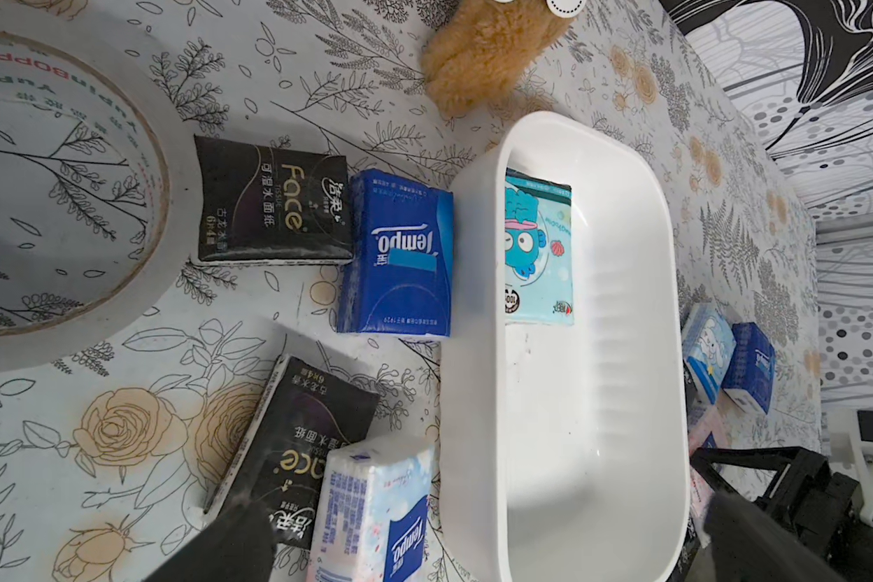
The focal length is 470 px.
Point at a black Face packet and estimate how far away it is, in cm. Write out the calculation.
Location: (278, 206)
Endpoints: (274, 148), (274, 264)
Apparent size = 264 − 148 = 116 px
Physical size ≈ 4.6 cm
Distance = focal length × physical size / apparent size = 470 × 4.6 / 116 = 18.6 cm
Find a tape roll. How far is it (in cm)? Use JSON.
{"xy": [3, 189], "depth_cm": 16.3}
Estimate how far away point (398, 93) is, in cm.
27.6
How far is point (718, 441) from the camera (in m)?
0.427
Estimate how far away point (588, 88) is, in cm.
40.4
